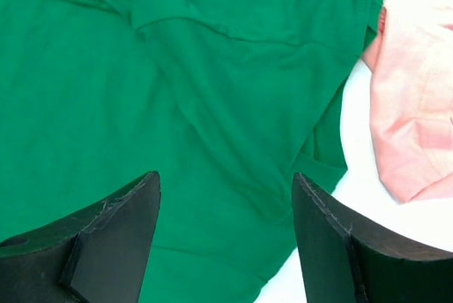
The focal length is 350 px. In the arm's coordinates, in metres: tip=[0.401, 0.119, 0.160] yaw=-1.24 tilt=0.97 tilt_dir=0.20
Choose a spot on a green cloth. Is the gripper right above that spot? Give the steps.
Green cloth: at (119, 53)
Going straight down, the gripper lands at: (201, 174)
Offset right in the image ~ -0.068 m
Offset up in the image ~ 0.100 m
Image right, in the arm's axes = (cos(yaw), sin(yaw)) = (cos(-1.24), sin(-1.24)) = (0.325, -0.946)
Image up, in the arm's axes = (-sin(yaw), cos(yaw)) = (0.946, 0.325)
Move = offset right * image right + offset up * image up = -0.068 * (0.325, -0.946) + 0.100 * (0.946, 0.325) = (0.073, 0.097) m
Goal = tip + move = (0.401, 0.119) + (0.073, 0.097) = (0.474, 0.216) m
Distance to move = sqrt(0.073**2 + 0.097**2) = 0.121 m
Lined up (within 0.02 m)? 0.121 >= 0.02, so no
